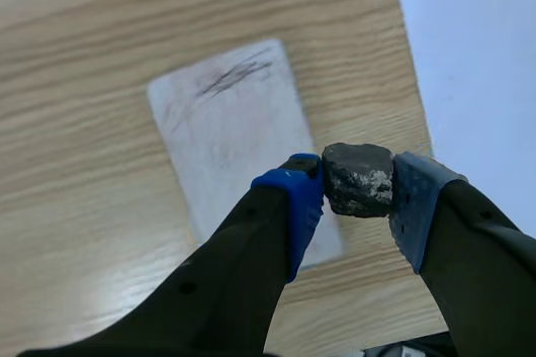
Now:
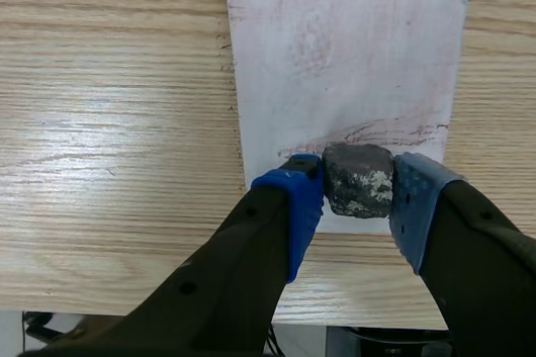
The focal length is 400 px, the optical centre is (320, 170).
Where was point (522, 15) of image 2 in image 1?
[346, 95]
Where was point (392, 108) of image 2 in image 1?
hidden
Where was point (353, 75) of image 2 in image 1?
[249, 162]
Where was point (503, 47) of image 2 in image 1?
[343, 116]
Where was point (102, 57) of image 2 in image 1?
[103, 196]
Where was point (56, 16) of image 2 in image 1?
[73, 179]
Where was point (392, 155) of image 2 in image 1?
moved
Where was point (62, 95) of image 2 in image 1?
[83, 227]
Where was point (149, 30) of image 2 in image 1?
[127, 172]
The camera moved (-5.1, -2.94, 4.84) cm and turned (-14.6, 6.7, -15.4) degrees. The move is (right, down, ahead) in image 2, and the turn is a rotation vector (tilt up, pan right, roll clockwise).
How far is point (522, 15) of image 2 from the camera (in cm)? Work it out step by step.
In image 1: (346, 95)
Lens distortion: small
With the camera's turn undone = (346, 95) rotated by (14.6, -6.7, 15.4) degrees = (335, -12)
Parallax in x = 335 − 522 = -187 px
Pixels from centre = 335 − 320 = 15 px
Depth = (focal length × move right − pixels from centre × move ahead) / parallax = (400 × (-5.1) − 15 × 4.84) / (-187) = (-2040 − 72.6) / (-187) = -2112.6 / (-187) = 11.3 cm
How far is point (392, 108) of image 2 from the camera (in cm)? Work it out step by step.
In image 1: hidden, so can't triangulate
Depth ≈ 11.5 cm
